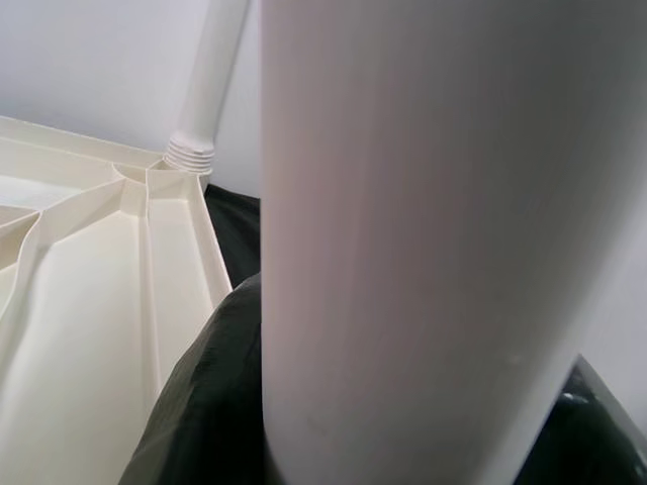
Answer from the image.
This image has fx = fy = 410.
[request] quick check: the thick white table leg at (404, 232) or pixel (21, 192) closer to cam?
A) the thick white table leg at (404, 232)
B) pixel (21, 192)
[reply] A
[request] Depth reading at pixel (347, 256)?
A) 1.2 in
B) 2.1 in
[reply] B
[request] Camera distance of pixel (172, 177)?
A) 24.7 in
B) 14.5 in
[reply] B
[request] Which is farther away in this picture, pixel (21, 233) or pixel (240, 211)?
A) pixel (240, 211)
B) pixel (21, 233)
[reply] A
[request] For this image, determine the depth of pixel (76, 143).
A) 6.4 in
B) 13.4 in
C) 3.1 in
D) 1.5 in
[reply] B
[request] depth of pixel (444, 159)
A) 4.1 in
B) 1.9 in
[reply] B
